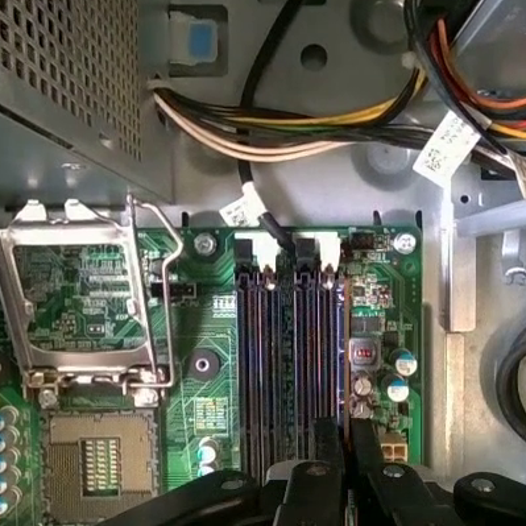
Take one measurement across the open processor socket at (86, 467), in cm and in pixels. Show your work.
True size: about 4.1 cm
Opposite edges: (44, 469), (158, 465)
Size in pixels = sqrt((158 - 44)^2 + (469 - 465)^2) = 114 px
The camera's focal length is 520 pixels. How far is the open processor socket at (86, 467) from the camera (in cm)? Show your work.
Distance = focal length * true size / size in pixels = 520 * 4.1 / 114 = 18.7 cm
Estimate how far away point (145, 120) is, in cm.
16.1
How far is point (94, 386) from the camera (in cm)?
18.7
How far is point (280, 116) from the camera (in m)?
0.187
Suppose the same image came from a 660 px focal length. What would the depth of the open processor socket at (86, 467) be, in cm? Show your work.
Distance = focal length * true size / size in pixels = 660 * 4.1 / 114 = 23.7 cm
